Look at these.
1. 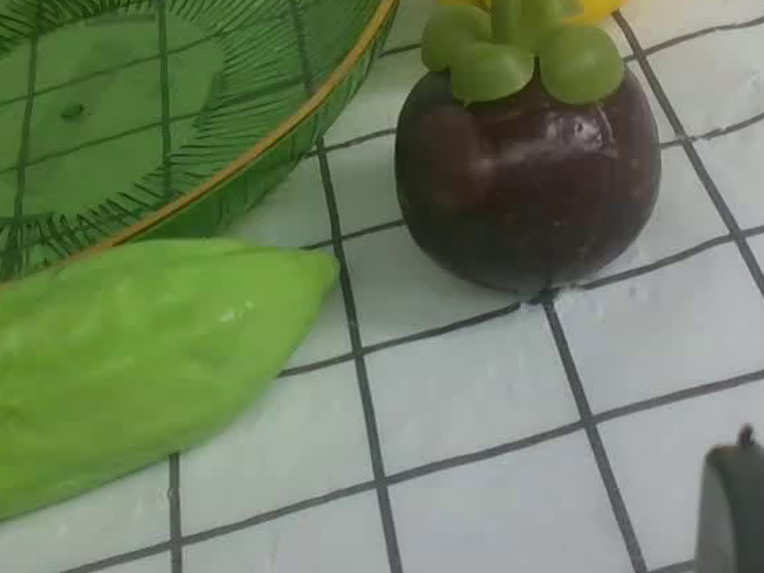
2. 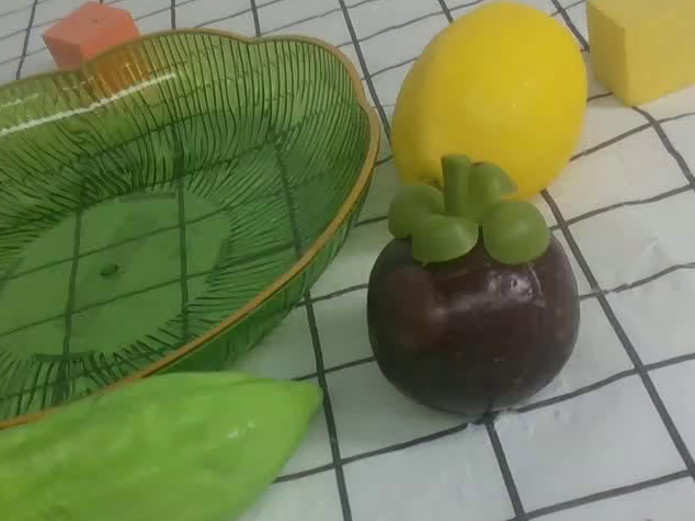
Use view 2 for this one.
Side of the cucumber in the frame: left.
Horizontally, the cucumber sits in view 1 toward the left.
